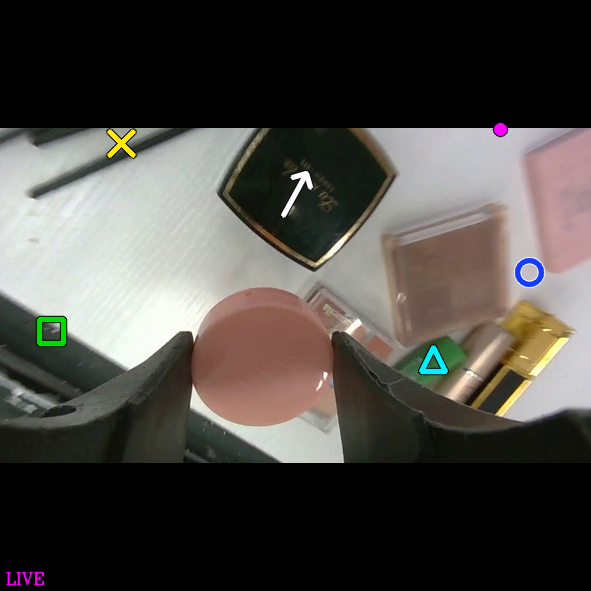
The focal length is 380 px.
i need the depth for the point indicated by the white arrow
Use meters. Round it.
0.17 metres
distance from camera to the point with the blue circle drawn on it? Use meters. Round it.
0.24 metres
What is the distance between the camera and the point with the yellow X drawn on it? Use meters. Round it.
0.16 metres
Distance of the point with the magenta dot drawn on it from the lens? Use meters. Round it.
0.20 metres
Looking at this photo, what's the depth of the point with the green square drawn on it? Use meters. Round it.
0.19 metres
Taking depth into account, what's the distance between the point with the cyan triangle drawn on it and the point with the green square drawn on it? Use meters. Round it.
0.21 metres
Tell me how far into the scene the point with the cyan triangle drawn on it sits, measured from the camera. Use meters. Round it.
0.23 metres
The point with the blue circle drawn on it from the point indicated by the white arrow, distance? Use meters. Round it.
0.16 metres
